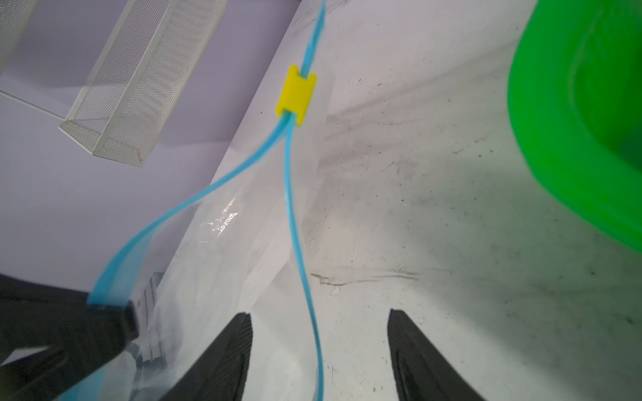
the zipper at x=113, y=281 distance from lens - 3.1 in
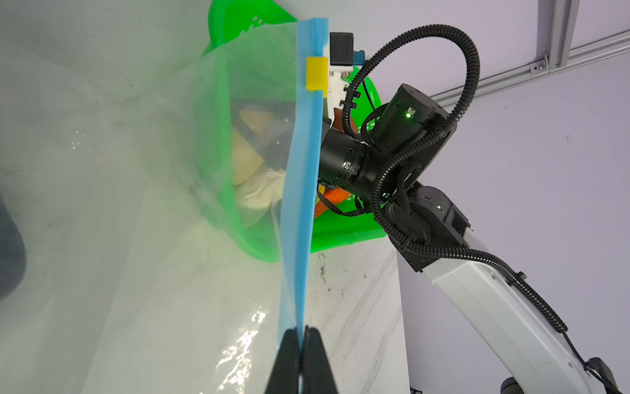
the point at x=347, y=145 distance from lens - 12.0 in
